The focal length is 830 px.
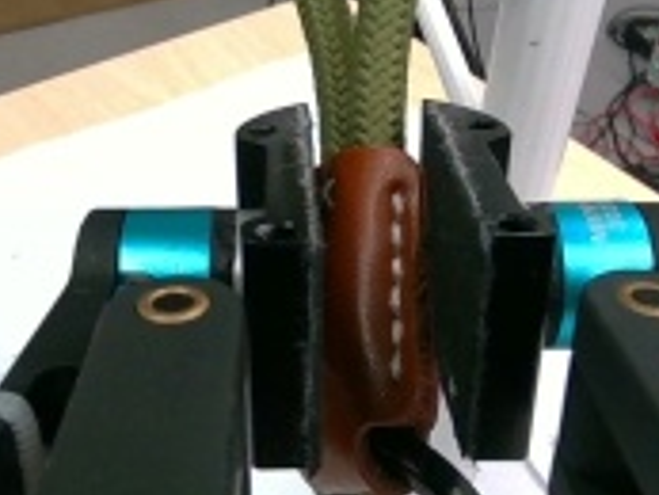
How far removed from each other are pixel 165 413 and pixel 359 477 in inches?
1.82

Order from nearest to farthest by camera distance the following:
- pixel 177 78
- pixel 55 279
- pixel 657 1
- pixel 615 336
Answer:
1. pixel 615 336
2. pixel 55 279
3. pixel 177 78
4. pixel 657 1

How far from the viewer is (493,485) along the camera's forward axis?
0.28 metres

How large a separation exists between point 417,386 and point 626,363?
37 mm

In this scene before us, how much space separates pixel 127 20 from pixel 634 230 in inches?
73.75

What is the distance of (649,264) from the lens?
88 mm

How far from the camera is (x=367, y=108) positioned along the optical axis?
10.8cm

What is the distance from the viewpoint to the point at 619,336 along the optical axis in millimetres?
70

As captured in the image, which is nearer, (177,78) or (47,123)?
(47,123)

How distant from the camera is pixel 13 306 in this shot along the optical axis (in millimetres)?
345

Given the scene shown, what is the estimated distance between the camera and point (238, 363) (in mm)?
67

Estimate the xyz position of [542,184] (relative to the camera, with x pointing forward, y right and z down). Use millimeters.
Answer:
(189, 48, -14)

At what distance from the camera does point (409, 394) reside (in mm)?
100

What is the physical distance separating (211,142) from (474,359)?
357mm

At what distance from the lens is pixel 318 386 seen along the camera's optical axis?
8.9 cm

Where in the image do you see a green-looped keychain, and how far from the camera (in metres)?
(367, 283), 0.100 metres

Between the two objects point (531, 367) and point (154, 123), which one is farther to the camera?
point (154, 123)

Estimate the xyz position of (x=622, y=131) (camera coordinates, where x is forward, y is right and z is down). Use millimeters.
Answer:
(1600, 560, -224)
